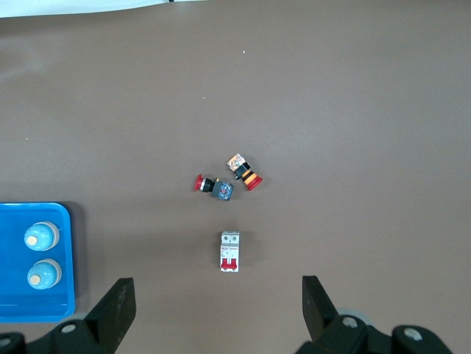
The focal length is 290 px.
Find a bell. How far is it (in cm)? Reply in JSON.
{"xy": [40, 236], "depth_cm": 59.9}
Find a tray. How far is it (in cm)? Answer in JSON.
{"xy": [15, 305], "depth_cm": 64.5}
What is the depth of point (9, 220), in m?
0.637
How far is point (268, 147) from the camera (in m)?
0.608
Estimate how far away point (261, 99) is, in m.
0.602
